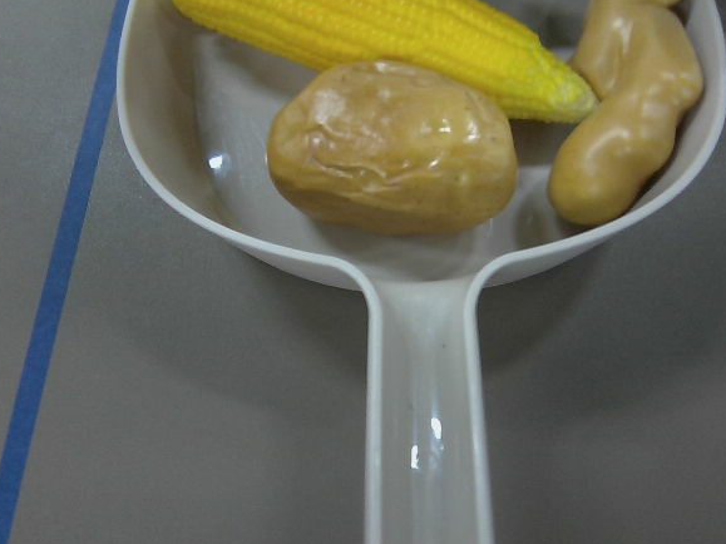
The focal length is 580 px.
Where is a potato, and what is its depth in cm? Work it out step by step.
Position in the image: (386, 147)
Endpoints: (267, 147), (513, 147)
Span in the image = 513 - 267 = 246 px
Actual span ≈ 8.2 cm
Distance = focal length * actual span / span in the image = 580 * 8.2 / 246 = 19.3 cm
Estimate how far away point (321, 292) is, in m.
0.231
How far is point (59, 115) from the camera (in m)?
0.257
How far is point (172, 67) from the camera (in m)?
0.241
